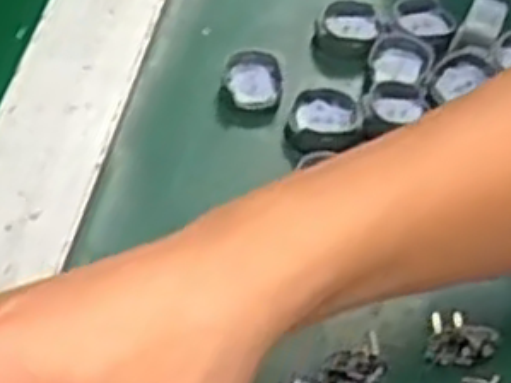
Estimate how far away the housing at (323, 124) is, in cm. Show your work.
Opposite edges: (285, 124), (362, 124)
True size ≈ 3.1 cm
Size in the image = 362 - 285 = 77 px
Focal length ≈ 1150 px
Distance from the camera = focal length × true size / size in the image = 1150 × 3.1 / 77 = 46.3 cm
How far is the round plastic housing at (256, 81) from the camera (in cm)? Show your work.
Opposite edges: (252, 50), (252, 112)
True size ≈ 2.6 cm
Size in the image = 112 - 50 = 62 px
Distance from the camera = focal length × true size / size in the image = 1150 × 2.6 / 62 = 48.2 cm
